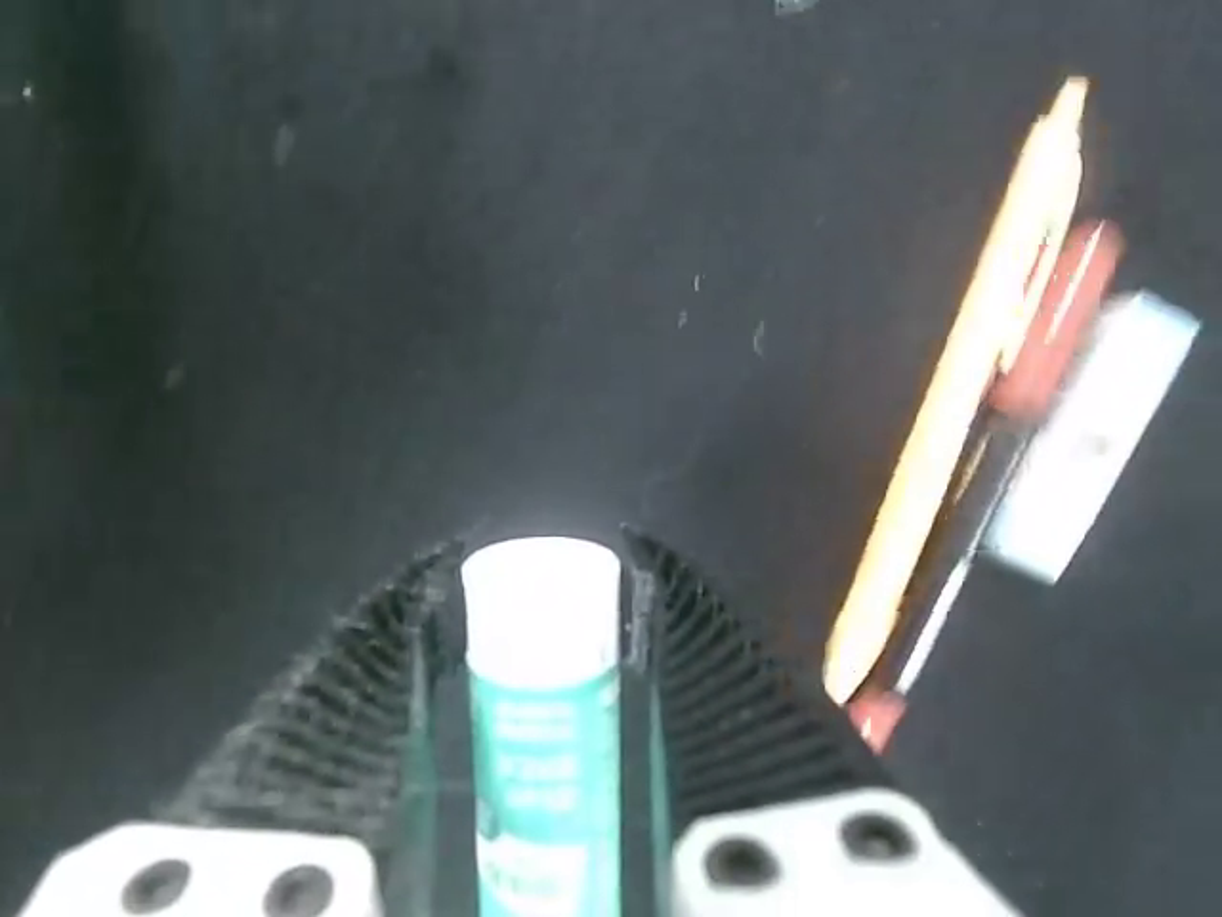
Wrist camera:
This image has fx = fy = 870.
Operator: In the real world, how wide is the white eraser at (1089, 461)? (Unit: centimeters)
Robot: 2
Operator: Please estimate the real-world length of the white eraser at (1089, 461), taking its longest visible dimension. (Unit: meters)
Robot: 0.07
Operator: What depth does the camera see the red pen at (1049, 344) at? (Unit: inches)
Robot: 7
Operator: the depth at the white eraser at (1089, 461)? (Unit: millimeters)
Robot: 192
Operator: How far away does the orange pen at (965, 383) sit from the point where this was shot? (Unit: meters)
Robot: 0.19
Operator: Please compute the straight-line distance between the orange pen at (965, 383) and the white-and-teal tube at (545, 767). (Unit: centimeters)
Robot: 12
